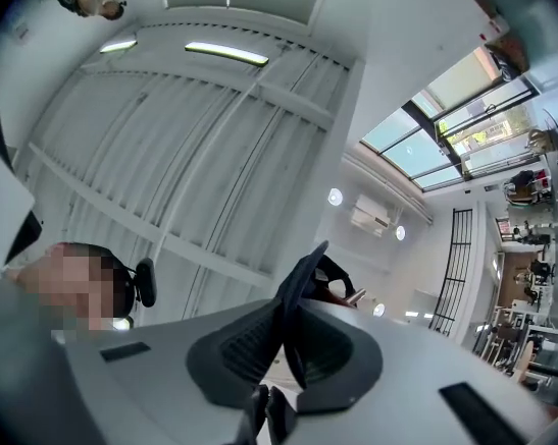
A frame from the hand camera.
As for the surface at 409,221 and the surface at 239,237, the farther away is the surface at 409,221.
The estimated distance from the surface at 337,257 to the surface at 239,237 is three hundred ninety-three centimetres.
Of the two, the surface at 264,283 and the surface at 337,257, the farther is the surface at 337,257.
